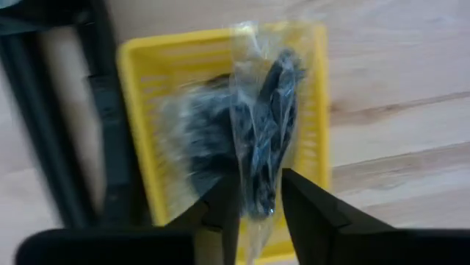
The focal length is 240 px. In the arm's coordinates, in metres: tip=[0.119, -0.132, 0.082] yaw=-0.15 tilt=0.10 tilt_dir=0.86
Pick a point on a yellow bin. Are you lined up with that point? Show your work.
Yellow bin: at (178, 65)
Going straight down, the gripper lands at: (243, 127)
Offset right in the image ≈ -0.049 m
Offset up in the image ≈ 0.051 m
Image right, in the arm's axes = (cos(yaw), sin(yaw)) = (cos(-0.15), sin(-0.15)) = (0.989, -0.149)
Image up, in the arm's axes = (-sin(yaw), cos(yaw)) = (0.149, 0.989)
Move = offset right × image right + offset up × image up = -0.049 × (0.989, -0.149) + 0.051 × (0.149, 0.989) = (-0.041, 0.058) m
New position = tip + move = (0.119, -0.132) + (-0.041, 0.058) = (0.078, -0.074) m
Distance to move = √((-0.041)² + 0.058²) = 0.071 m
Lined up (within 0.02 m)? 0.071 ≥ 0.02, so no
